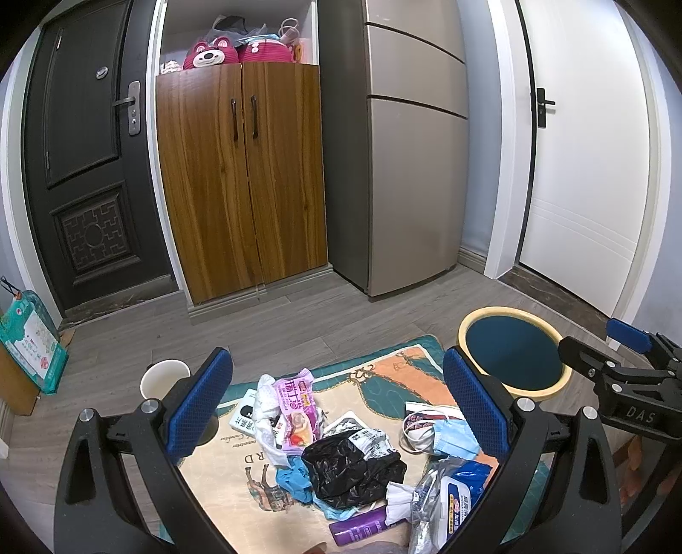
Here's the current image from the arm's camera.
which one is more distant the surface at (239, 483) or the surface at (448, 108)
the surface at (448, 108)
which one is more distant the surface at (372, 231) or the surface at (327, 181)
the surface at (327, 181)
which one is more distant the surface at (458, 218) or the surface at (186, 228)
the surface at (458, 218)
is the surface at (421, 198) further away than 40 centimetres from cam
yes
